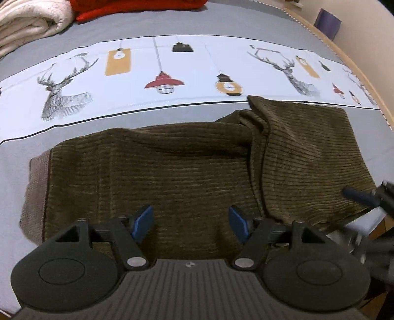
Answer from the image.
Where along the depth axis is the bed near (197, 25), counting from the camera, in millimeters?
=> 513
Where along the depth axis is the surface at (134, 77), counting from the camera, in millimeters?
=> 345
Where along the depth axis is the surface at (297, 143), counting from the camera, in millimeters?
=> 251
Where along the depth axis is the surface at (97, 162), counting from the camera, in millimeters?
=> 214
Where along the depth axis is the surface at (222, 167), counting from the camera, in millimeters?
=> 252
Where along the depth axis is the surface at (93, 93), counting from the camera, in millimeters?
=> 314
